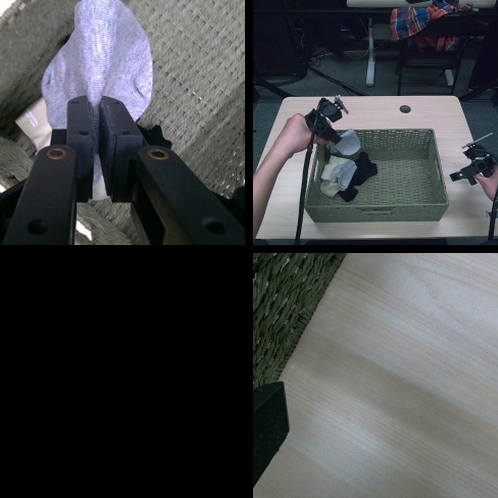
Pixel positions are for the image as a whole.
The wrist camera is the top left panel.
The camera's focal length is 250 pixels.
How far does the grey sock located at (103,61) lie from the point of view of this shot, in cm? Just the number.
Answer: 11.9
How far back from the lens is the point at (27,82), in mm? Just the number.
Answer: 283
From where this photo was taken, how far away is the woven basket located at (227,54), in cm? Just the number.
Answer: 31.9
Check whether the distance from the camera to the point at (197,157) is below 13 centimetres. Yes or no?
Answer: no
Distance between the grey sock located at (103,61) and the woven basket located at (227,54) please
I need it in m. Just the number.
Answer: 0.245
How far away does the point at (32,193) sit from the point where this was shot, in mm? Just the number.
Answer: 58
